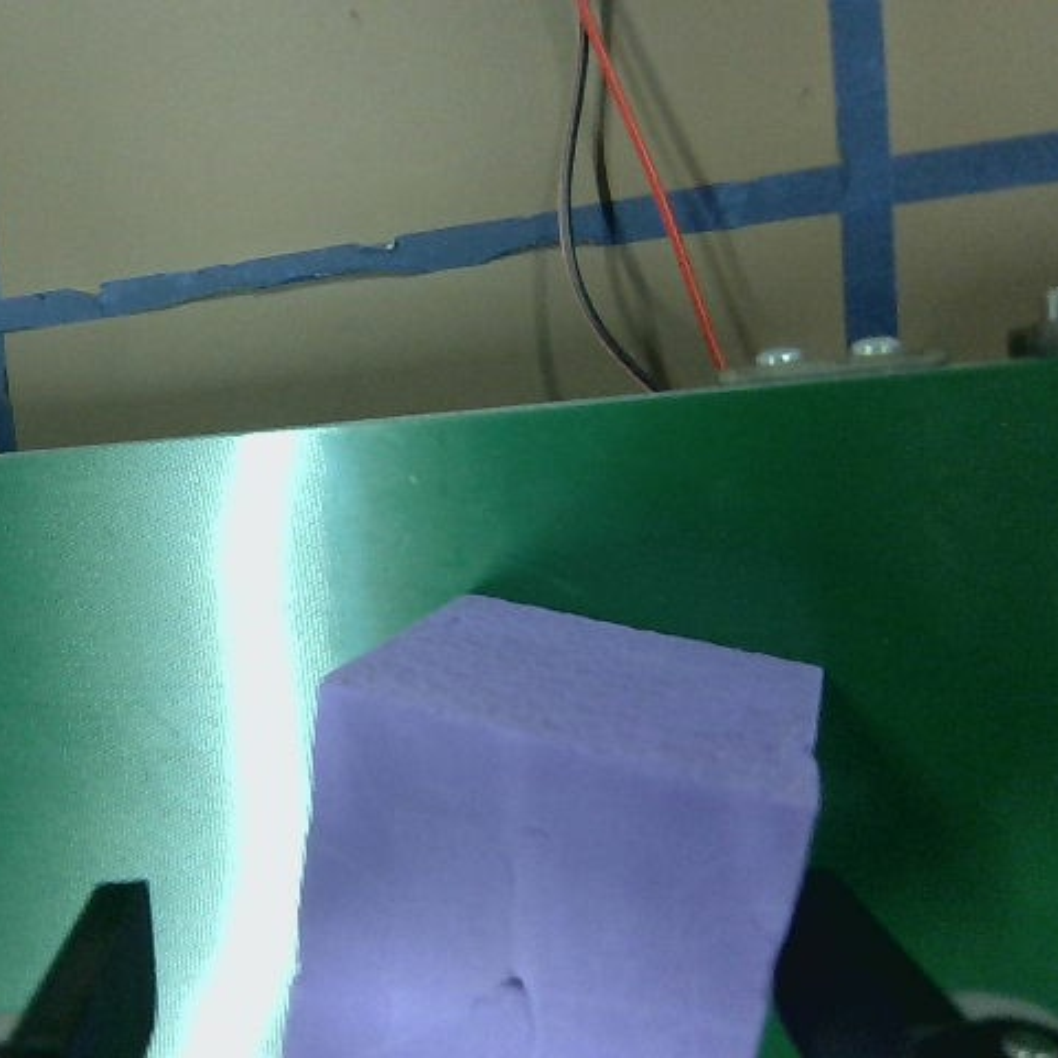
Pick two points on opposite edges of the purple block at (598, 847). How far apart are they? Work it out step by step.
Physical span: about 6.1 cm
Endpoints: (312, 819), (806, 868)
Apparent span = sqrt((806 - 312)^2 + (868 - 819)^2) = 496 px
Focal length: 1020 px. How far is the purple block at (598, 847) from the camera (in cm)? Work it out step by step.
Depth = focal length * physical span / apparent span = 1020 * 6.1 / 496 = 12.5 cm
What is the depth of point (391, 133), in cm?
25.1
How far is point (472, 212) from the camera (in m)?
0.246
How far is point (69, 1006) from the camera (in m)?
0.113
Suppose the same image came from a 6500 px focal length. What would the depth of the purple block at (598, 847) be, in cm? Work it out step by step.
Depth = focal length * physical span / apparent span = 6500 * 6.1 / 496 = 79.9 cm
